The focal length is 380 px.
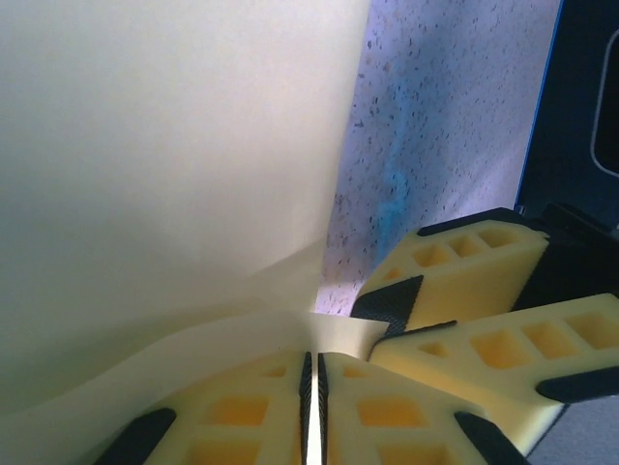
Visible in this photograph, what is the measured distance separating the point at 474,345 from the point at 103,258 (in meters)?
0.083

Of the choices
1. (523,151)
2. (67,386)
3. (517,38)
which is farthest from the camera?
(523,151)

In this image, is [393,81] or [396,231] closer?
[393,81]

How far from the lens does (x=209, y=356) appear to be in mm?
78

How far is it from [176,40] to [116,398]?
0.206 feet

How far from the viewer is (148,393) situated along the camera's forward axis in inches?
2.78

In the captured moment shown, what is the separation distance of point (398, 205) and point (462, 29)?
86 millimetres

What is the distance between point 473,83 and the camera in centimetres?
20.2

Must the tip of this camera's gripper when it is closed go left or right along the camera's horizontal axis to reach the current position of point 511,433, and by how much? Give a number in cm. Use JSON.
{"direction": "right", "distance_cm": 4.1}

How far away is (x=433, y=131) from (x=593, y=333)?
10.7cm

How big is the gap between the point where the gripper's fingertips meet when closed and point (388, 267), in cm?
4.0

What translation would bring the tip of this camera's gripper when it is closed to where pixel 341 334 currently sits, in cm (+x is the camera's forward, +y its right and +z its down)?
(0.8, 0.7, -0.7)

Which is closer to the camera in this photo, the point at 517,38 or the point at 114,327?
the point at 114,327

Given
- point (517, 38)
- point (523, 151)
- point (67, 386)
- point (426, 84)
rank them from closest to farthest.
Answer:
point (67, 386), point (426, 84), point (517, 38), point (523, 151)

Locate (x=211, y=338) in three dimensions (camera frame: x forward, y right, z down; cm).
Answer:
(7.9, -2.1, 2.2)

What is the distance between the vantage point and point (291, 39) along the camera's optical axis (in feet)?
0.268

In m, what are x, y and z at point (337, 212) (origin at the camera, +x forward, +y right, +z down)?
(0.118, 0.009, -0.006)

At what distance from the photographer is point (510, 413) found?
0.076 meters

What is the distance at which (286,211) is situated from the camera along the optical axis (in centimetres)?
9.6

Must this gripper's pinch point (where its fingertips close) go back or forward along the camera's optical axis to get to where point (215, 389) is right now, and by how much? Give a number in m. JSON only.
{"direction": "back", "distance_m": 0.023}

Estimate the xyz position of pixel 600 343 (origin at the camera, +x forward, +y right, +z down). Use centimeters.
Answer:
(8.8, 6.9, 2.6)

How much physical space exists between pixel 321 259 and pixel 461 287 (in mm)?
43

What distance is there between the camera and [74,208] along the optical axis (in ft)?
0.180

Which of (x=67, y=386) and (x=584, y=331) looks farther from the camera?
(x=584, y=331)

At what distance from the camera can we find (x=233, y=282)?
0.087 m

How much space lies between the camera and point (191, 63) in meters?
0.064
